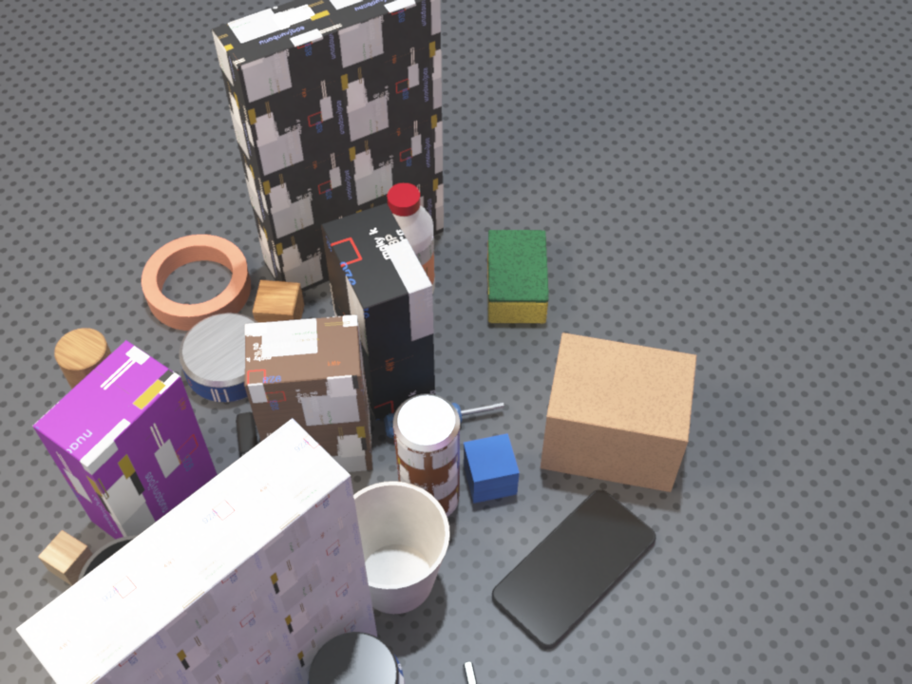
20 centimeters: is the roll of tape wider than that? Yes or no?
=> no
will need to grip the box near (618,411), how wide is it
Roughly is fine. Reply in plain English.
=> Something like 12 centimeters.
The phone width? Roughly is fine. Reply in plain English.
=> Close to 7 centimeters.
